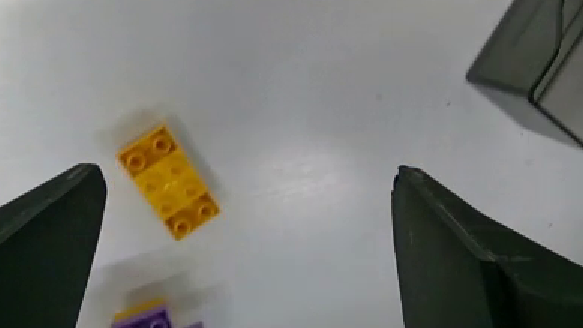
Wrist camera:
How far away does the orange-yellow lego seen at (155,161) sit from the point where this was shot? 32.1 centimeters
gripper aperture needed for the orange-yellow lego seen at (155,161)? 3.0 centimeters
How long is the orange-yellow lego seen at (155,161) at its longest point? 6.1 centimeters
